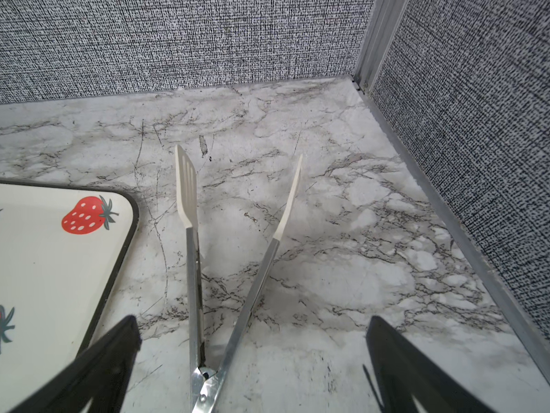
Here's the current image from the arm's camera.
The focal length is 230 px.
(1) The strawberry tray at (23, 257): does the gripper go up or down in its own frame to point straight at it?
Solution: You'd move down.
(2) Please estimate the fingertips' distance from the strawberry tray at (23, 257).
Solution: 308 millimeters, roughly.
